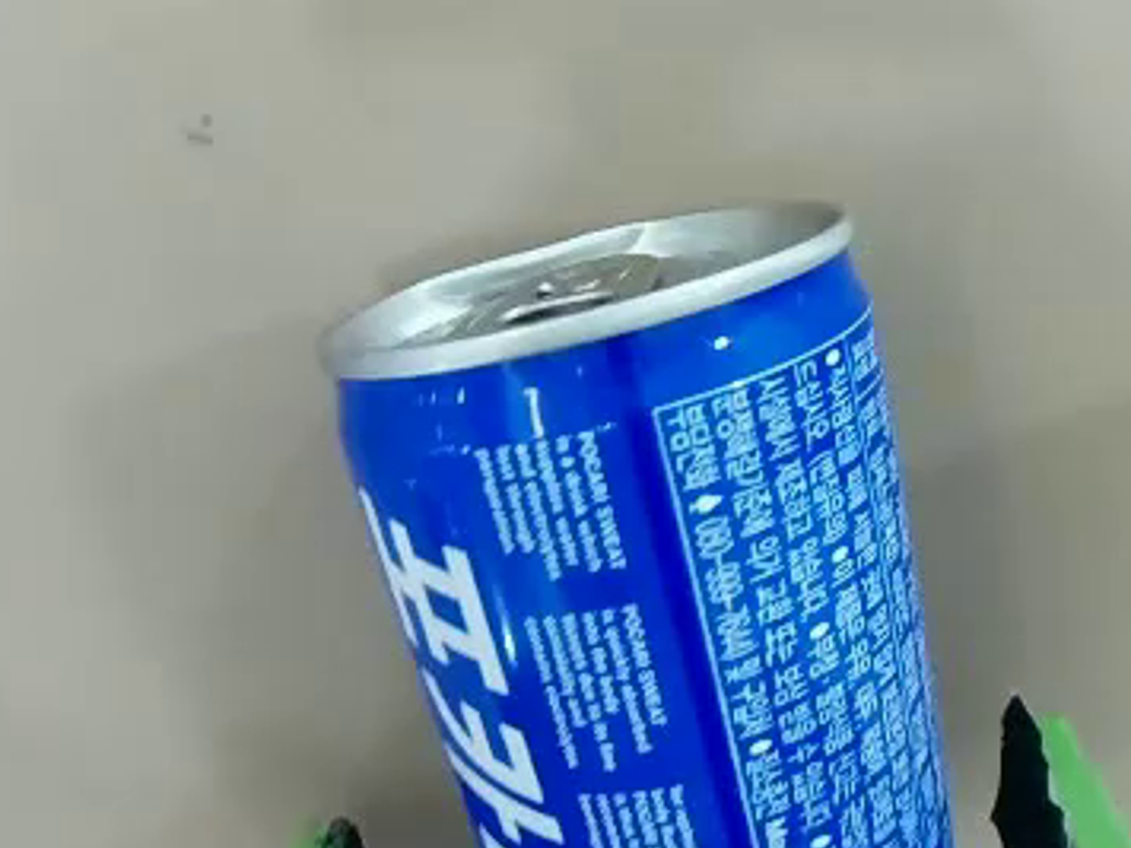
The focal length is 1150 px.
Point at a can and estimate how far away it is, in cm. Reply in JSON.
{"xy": [624, 433], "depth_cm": 8.5}
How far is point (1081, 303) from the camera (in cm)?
13.7
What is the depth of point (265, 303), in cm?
13.0
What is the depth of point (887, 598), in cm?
9.9
